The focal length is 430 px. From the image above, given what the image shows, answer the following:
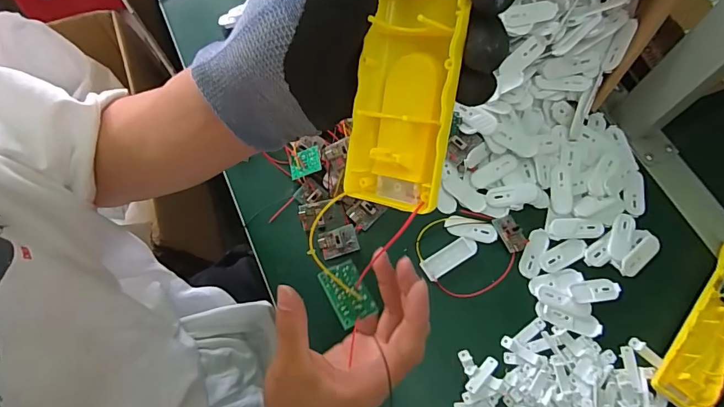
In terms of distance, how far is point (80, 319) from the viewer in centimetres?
32.7

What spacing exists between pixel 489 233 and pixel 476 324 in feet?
0.284

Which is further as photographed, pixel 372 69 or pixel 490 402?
pixel 490 402

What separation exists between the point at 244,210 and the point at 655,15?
16.05 inches

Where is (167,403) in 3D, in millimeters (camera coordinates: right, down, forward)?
(-171, 176, 372)

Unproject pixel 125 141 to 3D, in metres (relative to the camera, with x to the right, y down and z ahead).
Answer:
(-0.159, -0.041, 0.283)

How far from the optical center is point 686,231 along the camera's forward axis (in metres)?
0.423

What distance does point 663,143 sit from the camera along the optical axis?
0.453 metres

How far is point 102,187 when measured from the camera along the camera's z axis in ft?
1.090

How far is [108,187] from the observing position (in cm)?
33.0

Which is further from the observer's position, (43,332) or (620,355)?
(620,355)

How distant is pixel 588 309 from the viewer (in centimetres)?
39.1

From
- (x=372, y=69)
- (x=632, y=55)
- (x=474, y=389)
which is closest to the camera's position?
(x=372, y=69)

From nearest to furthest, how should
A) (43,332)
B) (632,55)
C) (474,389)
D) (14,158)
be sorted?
(14,158) → (43,332) → (474,389) → (632,55)

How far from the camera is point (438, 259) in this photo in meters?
0.410

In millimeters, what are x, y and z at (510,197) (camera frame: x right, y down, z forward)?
(143, -6, 424)

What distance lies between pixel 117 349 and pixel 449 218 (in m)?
0.319

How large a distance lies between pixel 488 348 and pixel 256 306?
0.274m

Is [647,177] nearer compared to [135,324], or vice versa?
[135,324]

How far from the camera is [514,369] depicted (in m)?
0.377

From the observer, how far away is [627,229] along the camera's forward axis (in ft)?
1.364

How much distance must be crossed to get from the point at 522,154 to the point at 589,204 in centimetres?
7.9

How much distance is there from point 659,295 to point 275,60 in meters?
0.402
